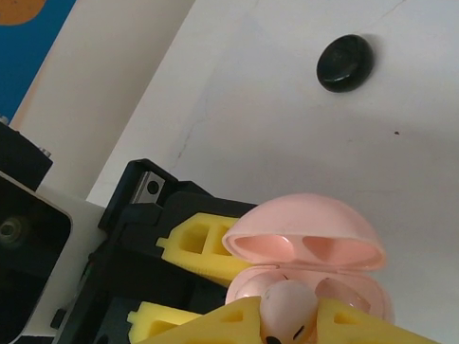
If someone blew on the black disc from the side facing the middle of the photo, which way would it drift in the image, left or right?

Right

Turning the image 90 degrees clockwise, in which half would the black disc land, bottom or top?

Bottom

